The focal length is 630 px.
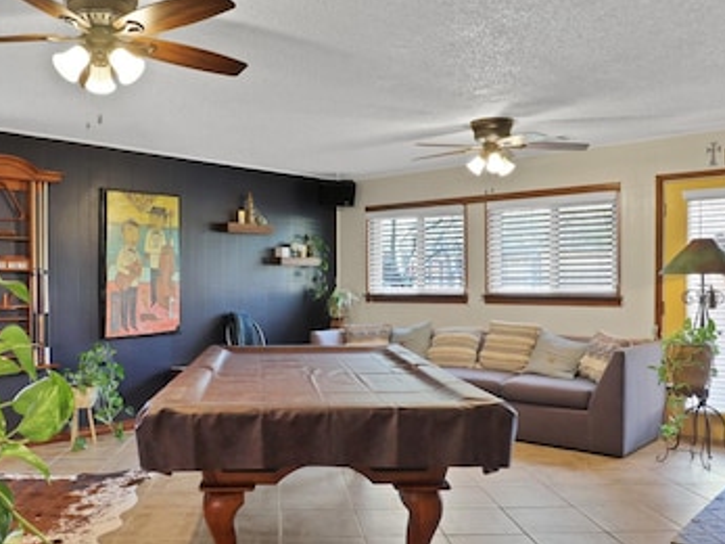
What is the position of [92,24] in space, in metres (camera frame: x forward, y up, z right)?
(2.46, 1.00, -1.09)

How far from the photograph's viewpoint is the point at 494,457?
2499mm

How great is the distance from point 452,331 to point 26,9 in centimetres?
490

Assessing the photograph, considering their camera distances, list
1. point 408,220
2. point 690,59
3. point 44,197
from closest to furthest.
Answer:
point 690,59, point 44,197, point 408,220

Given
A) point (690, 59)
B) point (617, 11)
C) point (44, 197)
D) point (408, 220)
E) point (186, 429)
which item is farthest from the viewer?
point (408, 220)

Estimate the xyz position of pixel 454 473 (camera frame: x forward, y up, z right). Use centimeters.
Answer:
(448, -140, 61)

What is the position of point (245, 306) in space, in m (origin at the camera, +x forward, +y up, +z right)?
(6.80, -0.38, -1.30)

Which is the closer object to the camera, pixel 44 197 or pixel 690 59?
pixel 690 59

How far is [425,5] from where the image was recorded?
291cm

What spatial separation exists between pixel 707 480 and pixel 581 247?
95.8 inches

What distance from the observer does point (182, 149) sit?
5.83 meters

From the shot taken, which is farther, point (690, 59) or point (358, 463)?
point (690, 59)

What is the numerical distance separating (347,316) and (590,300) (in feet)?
8.76

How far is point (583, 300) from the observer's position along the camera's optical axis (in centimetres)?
636

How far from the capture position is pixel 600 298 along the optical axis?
20.6 feet

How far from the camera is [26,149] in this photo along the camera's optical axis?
494 cm

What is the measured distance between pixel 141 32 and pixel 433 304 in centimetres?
515

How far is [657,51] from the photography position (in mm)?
3668

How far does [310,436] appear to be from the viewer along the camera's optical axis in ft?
7.89

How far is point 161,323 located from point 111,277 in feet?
2.29

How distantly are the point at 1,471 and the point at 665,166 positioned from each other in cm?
590

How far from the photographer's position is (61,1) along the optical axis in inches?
102

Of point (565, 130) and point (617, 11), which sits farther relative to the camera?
point (565, 130)
